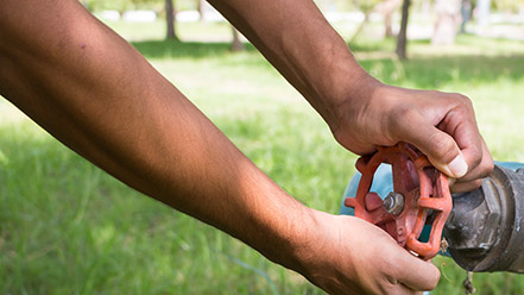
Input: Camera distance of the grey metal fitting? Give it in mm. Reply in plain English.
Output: Around 708 millimetres.
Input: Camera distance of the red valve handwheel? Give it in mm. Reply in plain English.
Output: Around 678 millimetres.
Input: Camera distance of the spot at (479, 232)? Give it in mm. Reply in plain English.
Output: Around 700 millimetres.
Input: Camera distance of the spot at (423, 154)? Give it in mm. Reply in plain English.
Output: Around 669 millimetres.
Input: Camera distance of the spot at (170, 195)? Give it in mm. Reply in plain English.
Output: Around 603 millimetres.
